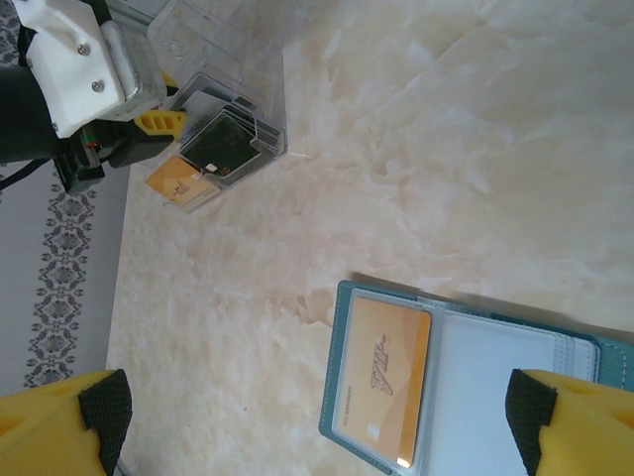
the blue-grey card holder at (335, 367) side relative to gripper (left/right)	right
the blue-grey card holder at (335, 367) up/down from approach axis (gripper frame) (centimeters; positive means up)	-11.3
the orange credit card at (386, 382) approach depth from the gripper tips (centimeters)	9.8
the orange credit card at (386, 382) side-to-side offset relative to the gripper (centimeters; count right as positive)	+4.0
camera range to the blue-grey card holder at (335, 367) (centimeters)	25.6
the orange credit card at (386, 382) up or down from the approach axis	down
